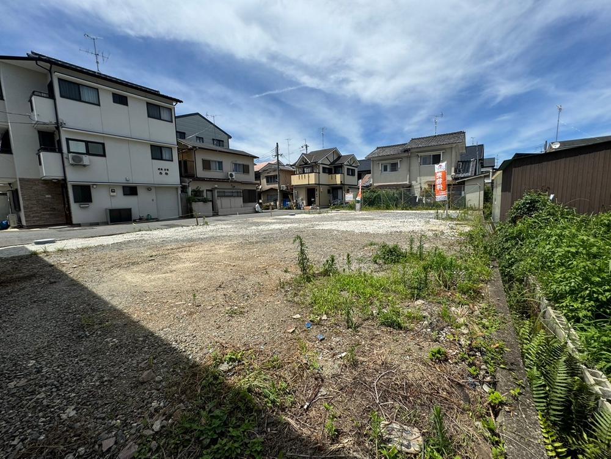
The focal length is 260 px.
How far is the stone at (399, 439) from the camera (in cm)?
137.7
